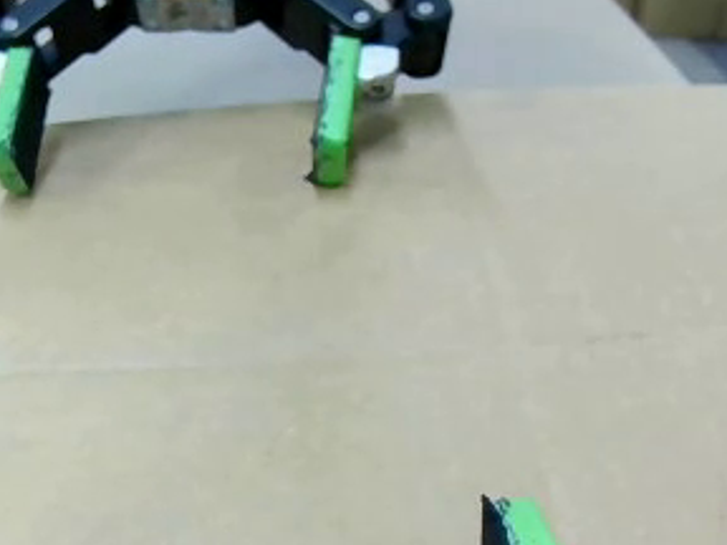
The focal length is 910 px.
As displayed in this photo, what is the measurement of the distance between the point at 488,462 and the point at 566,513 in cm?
1.8

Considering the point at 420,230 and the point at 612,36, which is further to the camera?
the point at 612,36

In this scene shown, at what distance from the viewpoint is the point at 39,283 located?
0.707 feet

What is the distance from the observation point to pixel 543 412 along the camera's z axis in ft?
0.599

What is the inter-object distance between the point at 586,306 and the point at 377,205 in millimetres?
64

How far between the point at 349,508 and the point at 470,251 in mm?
83

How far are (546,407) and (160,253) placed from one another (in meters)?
0.102

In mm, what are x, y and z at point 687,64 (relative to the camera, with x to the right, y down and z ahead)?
(967, -609, 2562)

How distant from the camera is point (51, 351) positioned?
0.643 ft

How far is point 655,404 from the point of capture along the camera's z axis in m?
0.185

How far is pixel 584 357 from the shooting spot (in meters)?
0.196

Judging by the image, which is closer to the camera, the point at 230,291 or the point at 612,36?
the point at 230,291

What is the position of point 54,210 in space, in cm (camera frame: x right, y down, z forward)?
(-8.5, -1.8, 24.3)

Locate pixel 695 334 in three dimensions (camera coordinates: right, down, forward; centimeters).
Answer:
(7.6, 1.3, 20.2)

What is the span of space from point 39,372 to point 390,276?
0.276ft

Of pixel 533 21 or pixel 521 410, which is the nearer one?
pixel 521 410

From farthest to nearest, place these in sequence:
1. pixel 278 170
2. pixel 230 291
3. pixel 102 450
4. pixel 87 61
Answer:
pixel 87 61
pixel 278 170
pixel 230 291
pixel 102 450

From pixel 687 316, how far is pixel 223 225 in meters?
0.117

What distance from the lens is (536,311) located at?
0.208 m

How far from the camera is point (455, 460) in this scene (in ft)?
0.568

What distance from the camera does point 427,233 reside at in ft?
0.761

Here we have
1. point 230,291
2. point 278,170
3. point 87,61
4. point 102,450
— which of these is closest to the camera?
point 102,450

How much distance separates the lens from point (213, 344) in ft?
0.652
